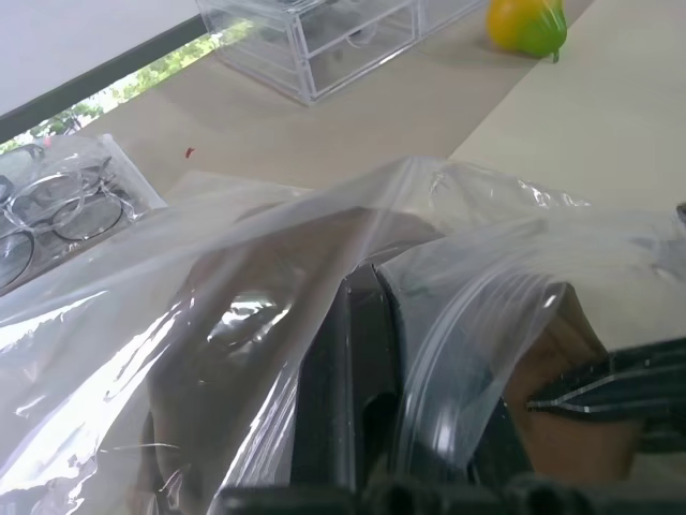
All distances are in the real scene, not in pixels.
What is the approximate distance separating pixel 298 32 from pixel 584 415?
0.326 meters

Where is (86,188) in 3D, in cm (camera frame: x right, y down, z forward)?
(-16.3, -4.5, 26.6)

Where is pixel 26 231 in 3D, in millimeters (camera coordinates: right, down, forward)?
(-183, -16, 241)

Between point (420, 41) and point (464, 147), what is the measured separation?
16.8 cm

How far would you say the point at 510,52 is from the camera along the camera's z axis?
37.0 cm

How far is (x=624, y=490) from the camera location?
48 mm

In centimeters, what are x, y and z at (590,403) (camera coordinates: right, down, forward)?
(7.2, 4.2, 12.2)

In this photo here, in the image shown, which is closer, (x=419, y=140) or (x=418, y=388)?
(x=418, y=388)

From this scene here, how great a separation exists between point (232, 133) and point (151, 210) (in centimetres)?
11.6

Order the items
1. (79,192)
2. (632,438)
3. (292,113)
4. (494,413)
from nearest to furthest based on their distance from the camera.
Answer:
(494,413)
(632,438)
(79,192)
(292,113)

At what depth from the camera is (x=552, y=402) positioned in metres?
0.123

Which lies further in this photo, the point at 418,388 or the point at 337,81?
the point at 337,81

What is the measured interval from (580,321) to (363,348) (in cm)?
10.1

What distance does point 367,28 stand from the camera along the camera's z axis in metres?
0.379

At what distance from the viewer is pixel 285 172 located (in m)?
0.302

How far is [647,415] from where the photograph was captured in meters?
0.121

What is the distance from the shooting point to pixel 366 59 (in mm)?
377

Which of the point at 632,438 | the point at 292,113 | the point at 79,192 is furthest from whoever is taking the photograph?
the point at 292,113

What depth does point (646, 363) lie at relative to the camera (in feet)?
0.406

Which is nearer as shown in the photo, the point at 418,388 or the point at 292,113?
the point at 418,388

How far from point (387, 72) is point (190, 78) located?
20.0 centimetres

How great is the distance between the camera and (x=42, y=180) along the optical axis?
265 millimetres
